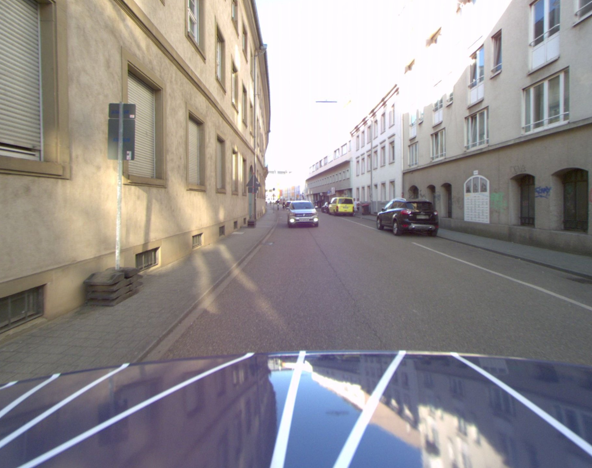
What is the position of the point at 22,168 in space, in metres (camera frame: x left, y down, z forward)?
(3.32, -0.81, 3.61)

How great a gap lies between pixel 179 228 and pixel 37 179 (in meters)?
4.17

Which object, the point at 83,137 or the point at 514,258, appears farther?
the point at 514,258

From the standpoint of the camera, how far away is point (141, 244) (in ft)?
19.4

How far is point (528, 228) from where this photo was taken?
33.0ft

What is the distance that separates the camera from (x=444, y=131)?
47.9 feet

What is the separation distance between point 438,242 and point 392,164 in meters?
12.1

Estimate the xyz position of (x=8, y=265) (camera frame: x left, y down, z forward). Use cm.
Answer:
(310, 32, 333)

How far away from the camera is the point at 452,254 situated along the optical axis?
9.19m

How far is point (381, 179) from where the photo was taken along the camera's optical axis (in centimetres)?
2526

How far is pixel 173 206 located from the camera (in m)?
7.27

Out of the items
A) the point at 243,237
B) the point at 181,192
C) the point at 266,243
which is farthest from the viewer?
the point at 243,237

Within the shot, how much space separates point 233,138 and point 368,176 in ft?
61.8

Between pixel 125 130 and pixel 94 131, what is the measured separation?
44 centimetres

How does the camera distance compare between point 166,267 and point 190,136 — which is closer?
point 166,267

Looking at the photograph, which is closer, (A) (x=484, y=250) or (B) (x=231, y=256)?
(B) (x=231, y=256)

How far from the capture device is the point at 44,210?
371cm

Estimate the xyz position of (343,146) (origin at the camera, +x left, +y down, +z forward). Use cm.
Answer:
(-666, -1219, 4000)

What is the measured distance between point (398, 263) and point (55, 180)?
289 inches

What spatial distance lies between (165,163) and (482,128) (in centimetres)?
1232

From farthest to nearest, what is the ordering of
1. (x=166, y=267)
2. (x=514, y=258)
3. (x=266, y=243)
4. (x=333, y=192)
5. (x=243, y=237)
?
(x=333, y=192) → (x=243, y=237) → (x=266, y=243) → (x=514, y=258) → (x=166, y=267)

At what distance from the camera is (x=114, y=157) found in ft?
14.3

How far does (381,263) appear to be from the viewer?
7785 millimetres
